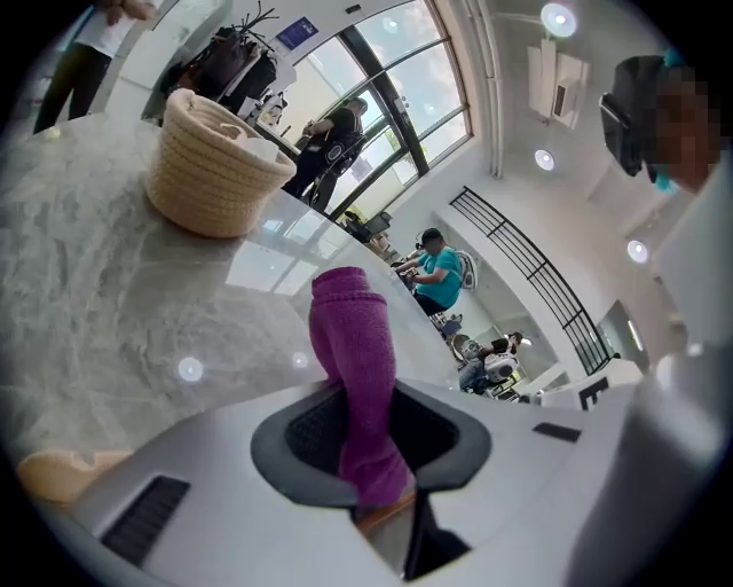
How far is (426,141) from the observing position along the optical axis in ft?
10.38

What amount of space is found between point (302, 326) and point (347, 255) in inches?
12.94

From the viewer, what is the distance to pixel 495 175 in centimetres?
405.6

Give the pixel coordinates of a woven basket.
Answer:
(218, 167)

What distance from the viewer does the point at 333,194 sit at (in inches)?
131.78

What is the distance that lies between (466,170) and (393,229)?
288.2cm

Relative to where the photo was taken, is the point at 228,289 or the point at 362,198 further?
the point at 362,198

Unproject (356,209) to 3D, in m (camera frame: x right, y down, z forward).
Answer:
(-0.200, -2.037, 3.905)

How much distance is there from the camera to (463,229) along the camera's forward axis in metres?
4.31

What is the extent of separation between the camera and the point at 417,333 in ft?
1.75

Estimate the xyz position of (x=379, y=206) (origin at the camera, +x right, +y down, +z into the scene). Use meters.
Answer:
(0.379, -2.257, 4.194)

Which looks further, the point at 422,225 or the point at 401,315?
the point at 422,225

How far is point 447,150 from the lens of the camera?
11.642 ft

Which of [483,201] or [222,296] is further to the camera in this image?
[483,201]

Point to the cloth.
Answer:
[360, 377]

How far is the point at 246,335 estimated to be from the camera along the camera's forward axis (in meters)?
0.11

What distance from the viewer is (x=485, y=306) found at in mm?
5608

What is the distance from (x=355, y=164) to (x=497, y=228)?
158.36 inches

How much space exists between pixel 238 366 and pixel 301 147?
345.6cm
